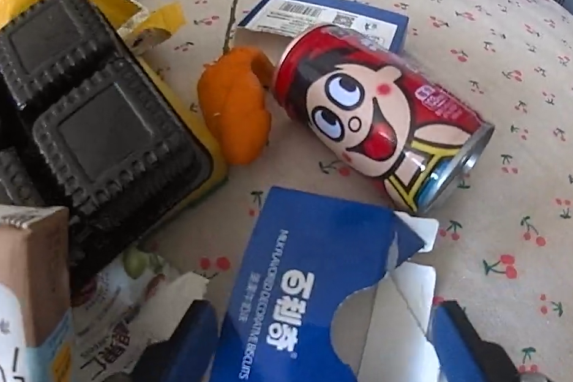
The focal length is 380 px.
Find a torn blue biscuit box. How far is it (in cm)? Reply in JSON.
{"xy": [324, 364], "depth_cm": 10.7}
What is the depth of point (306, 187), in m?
0.17
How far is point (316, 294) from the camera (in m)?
0.12
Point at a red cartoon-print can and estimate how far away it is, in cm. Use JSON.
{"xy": [381, 116], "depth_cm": 13.1}
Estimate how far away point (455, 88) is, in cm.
21.1
